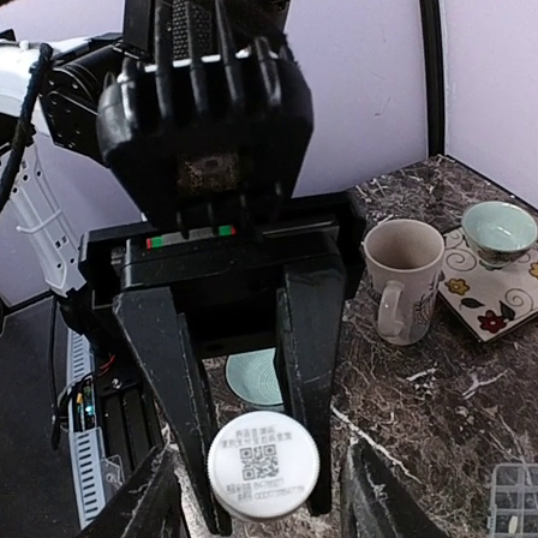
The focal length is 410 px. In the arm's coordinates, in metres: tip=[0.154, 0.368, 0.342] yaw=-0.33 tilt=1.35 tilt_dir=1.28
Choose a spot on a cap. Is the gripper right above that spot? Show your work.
Cap: pixel (262, 465)
Going straight down, the gripper lands at: (260, 464)
Error right in the picture ~ 0.003 m
Error up in the picture ~ -0.004 m
Picture right, in the arm's axes = (cos(yaw), sin(yaw)) = (cos(-0.33), sin(-0.33)) = (0.946, -0.324)
Picture up, in the arm's axes = (-sin(yaw), cos(yaw)) = (0.324, 0.946)
Move = error right * picture right + error up * picture up = 0.003 * (0.946, -0.324) + (-0.004) * (0.324, 0.946) = (0.002, -0.005) m
New position = tip + move = (0.154, 0.368) + (0.002, -0.005) = (0.156, 0.363) m
Length of the move = sqrt(0.002**2 + (-0.005)**2) = 0.005 m
Lined up (within 0.02 m)? 0.005 < 0.02, so yes
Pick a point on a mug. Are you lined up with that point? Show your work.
Mug: pixel (405, 279)
Going straight down, the gripper lands at: (260, 464)
Error right in the picture ~ 0.116 m
Error up in the picture ~ 0.265 m
Picture right, in the arm's axes = (cos(yaw), sin(yaw)) = (cos(-0.33), sin(-0.33)) = (0.946, -0.324)
Picture up, in the arm's axes = (-sin(yaw), cos(yaw)) = (0.324, 0.946)
Move = error right * picture right + error up * picture up = 0.116 * (0.946, -0.324) + 0.265 * (0.324, 0.946) = (0.196, 0.213) m
New position = tip + move = (0.154, 0.368) + (0.196, 0.213) = (0.350, 0.581) m
Length of the move = sqrt(0.196**2 + 0.213**2) = 0.289 m
Lined up (within 0.02 m)? 0.289 >= 0.02, so no
